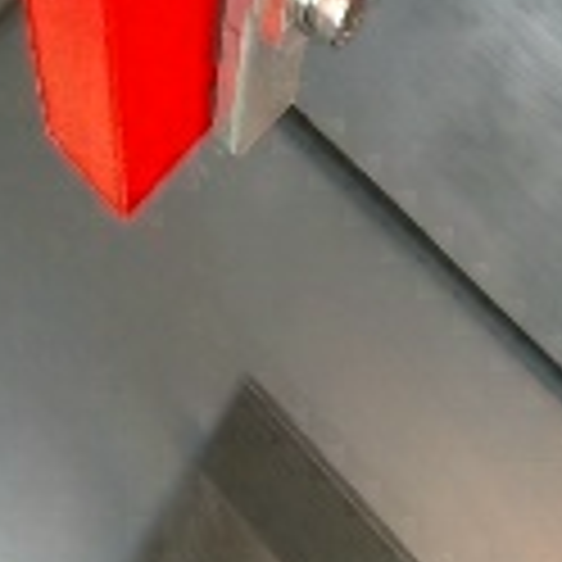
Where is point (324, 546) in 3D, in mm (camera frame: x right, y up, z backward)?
(16, -81, -308)

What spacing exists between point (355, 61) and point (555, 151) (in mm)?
100

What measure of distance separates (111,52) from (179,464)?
23.6 centimetres

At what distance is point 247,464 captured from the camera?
312 mm

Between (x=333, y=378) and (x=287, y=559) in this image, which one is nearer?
(x=287, y=559)

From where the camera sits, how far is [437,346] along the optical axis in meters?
0.38

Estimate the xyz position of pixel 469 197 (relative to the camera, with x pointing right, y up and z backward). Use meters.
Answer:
(0.093, 0.032, -0.377)

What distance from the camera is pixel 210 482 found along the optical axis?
0.32 m

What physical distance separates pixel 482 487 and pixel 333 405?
0.07 m

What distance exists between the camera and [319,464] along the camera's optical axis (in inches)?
11.92

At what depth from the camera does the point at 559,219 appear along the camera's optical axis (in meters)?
0.37

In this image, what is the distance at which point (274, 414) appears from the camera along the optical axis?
0.999 feet

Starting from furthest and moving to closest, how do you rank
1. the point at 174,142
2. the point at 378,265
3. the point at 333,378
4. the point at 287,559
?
the point at 378,265 → the point at 333,378 → the point at 287,559 → the point at 174,142

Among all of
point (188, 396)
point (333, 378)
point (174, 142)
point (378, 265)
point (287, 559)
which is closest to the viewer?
point (174, 142)

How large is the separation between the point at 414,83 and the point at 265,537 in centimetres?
18.5

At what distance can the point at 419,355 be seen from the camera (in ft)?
1.22

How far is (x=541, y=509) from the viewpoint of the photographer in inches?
14.28

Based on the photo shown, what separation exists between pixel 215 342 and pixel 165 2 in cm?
24.4

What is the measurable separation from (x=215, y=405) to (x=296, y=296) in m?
0.06

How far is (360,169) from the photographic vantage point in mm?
400

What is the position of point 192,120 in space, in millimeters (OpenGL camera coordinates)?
(-17, 23, -134)

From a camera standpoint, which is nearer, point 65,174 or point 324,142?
point 65,174

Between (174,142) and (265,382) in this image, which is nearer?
(174,142)
